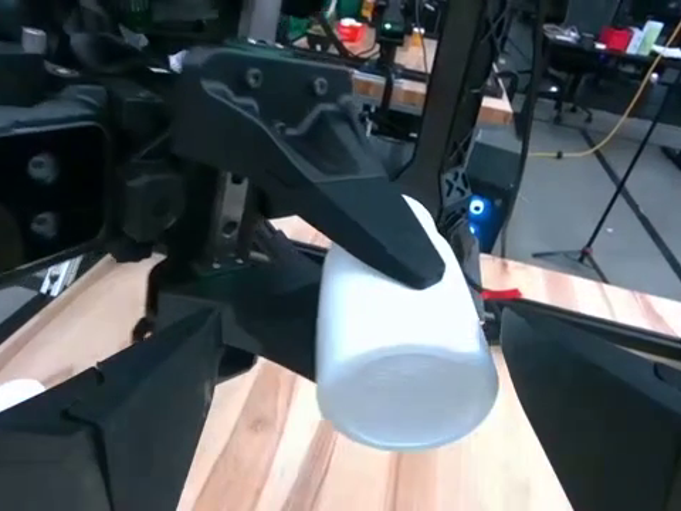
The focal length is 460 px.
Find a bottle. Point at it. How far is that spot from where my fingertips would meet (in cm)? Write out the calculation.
Where the fingertips would meet: at (372, 332), depth ≈ 10.9 cm
Bottle: at (406, 369), depth ≈ 9.4 cm
Forward = object depth - fingertip depth = 9.4 - 10.9 = -1.5 cm
Right of the fingertips ≈ 0.5 cm
Down from the fingertips ≈ 0.5 cm
Total distance = √(forward² + right² + down²) = √((-1.5)² + 0.5² + 0.5²) = 1.7 cm
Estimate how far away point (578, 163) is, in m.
3.548
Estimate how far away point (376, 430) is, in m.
0.101
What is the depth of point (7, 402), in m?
0.300
